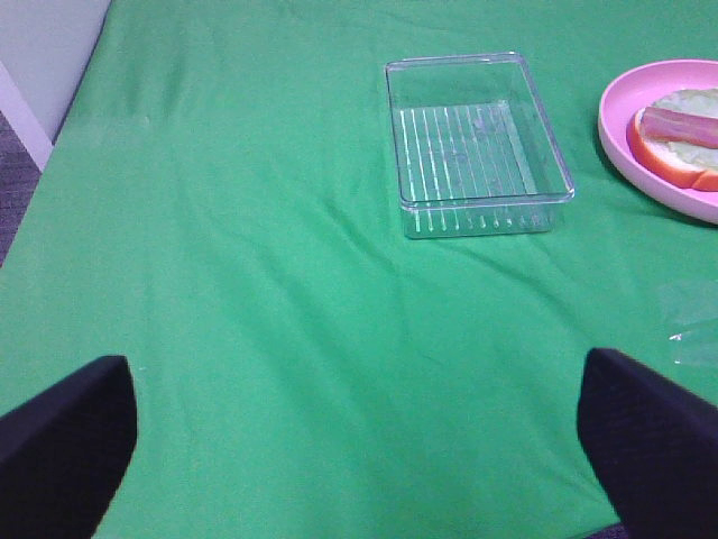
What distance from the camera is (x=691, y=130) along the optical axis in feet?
1.57

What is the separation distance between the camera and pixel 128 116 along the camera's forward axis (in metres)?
0.57

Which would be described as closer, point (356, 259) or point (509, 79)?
point (356, 259)

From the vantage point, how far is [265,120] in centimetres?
56.0

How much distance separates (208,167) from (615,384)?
1.519ft

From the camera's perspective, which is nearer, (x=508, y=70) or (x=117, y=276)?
(x=117, y=276)

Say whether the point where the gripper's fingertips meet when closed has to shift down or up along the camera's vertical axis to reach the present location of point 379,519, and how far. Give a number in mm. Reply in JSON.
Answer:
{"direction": "down", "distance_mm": 127}

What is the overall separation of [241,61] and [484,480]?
498mm

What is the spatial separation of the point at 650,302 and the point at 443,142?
22.8 centimetres

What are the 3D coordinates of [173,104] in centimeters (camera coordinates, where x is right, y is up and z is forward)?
(-19.1, 14.6, 58.0)

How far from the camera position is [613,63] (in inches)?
23.62

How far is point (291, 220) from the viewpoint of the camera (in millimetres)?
473

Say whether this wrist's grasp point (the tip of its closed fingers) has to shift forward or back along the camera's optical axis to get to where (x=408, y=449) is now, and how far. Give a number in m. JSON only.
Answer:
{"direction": "forward", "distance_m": 0.227}

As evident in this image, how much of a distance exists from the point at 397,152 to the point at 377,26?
25.6 cm

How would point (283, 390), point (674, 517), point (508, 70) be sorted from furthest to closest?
point (508, 70), point (283, 390), point (674, 517)

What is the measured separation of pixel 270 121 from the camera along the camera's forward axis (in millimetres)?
558

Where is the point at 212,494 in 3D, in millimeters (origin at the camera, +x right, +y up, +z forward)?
(-87, -150, 336)

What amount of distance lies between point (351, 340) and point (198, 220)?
0.587ft

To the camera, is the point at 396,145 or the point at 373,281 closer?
the point at 373,281

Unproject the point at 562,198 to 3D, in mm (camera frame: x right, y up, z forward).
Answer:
(156, 36, 423)

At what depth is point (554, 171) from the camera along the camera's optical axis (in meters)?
0.45

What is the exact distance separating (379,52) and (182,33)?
24.0 cm

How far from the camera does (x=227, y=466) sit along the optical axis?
0.35 meters

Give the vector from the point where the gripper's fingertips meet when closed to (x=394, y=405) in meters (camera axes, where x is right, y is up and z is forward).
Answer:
(0.025, -0.074, 0.245)

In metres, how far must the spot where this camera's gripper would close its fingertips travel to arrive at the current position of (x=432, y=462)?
0.25

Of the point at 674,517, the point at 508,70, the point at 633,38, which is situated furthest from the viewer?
the point at 633,38

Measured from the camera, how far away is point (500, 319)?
0.41 meters
